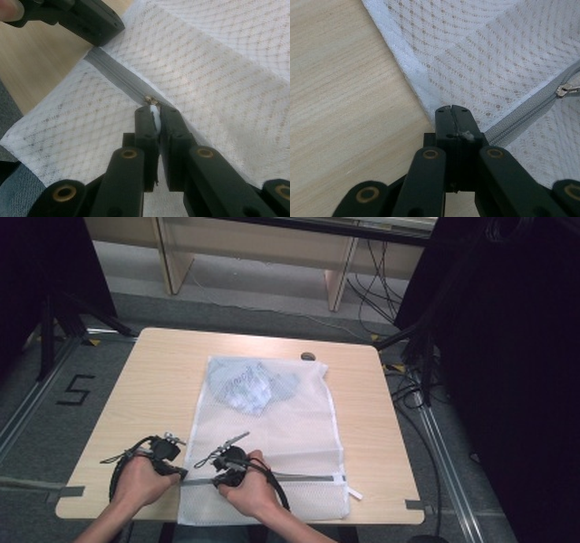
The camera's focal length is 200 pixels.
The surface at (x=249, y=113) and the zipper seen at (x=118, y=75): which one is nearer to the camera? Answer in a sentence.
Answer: Of the surface at (x=249, y=113) and the zipper seen at (x=118, y=75), the one in front from the camera's view is the surface at (x=249, y=113).
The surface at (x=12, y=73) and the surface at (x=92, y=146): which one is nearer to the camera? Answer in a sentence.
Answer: Of the surface at (x=12, y=73) and the surface at (x=92, y=146), the one in front from the camera's view is the surface at (x=92, y=146).
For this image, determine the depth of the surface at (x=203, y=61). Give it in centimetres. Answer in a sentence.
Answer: The distance between the lens and the surface at (x=203, y=61) is 13.5 cm.
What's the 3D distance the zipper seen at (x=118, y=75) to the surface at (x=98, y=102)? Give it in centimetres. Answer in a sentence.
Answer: A straight line from the zipper seen at (x=118, y=75) to the surface at (x=98, y=102) would be 2.5 cm long.
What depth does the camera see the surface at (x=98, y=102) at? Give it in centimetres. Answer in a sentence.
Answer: The distance between the lens and the surface at (x=98, y=102) is 14.3 cm.
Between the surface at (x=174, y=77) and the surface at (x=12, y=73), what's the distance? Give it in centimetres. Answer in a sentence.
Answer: The vector from the surface at (x=174, y=77) to the surface at (x=12, y=73) has a length of 14.0 cm.
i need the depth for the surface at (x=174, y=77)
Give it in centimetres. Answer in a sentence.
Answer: As far as I can tell, the surface at (x=174, y=77) is 13.8 cm from the camera.
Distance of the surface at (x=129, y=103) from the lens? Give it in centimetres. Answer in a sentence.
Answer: The camera sees the surface at (x=129, y=103) at a depth of 13.8 cm.
